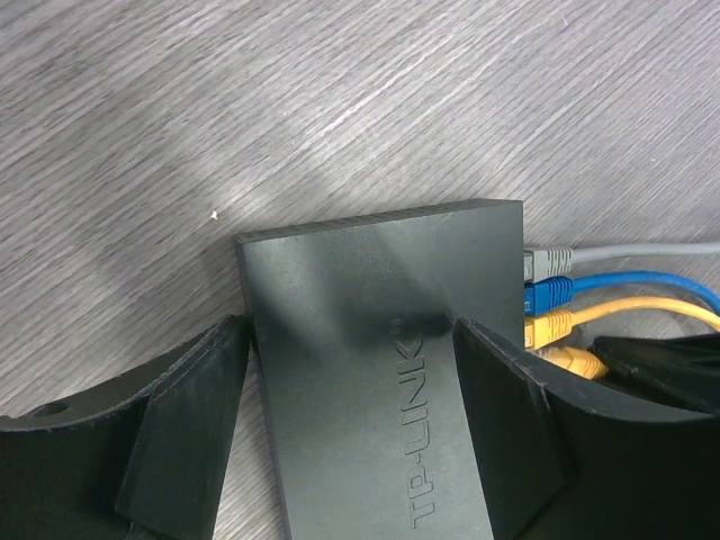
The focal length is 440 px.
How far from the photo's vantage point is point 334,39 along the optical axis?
5.77 inches

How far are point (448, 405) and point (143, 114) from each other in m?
0.138

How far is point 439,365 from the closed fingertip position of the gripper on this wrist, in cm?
3.4

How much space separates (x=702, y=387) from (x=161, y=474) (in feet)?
0.581

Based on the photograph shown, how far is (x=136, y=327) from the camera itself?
0.460 feet

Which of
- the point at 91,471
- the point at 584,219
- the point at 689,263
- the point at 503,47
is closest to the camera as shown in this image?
the point at 91,471

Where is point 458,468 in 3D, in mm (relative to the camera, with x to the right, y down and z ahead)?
(37, 74, 167)

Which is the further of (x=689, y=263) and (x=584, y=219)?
(x=689, y=263)

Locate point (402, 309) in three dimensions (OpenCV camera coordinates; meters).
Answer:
(0.013, 0.012, 0.145)

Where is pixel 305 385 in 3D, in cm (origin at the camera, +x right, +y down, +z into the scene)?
(-1.7, 3.5, 13.8)

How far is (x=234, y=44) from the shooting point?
0.446ft

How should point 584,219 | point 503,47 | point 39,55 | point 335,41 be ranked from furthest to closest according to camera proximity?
point 584,219 > point 503,47 > point 335,41 > point 39,55

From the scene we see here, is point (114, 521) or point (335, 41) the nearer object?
point (114, 521)

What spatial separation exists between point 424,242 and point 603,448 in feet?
0.300

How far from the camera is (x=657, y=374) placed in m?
0.175

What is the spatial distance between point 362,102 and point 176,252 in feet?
0.265

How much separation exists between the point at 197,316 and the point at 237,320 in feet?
0.054

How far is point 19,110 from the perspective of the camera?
0.119 meters

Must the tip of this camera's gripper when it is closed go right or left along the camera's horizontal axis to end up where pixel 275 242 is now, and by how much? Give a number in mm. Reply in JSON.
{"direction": "left", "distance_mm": 21}

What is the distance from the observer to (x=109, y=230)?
133mm

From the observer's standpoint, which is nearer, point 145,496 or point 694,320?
point 145,496

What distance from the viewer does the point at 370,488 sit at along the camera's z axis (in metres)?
0.154

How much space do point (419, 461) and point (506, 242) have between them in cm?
8.5

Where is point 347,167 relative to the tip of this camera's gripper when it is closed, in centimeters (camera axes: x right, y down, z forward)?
(-0.2, -5.5, 0.7)

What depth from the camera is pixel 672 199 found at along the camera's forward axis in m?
0.222

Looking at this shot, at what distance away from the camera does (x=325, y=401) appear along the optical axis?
14.2 cm

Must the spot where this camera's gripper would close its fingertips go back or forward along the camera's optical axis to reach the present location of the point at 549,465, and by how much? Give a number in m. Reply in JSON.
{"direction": "back", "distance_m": 0.072}
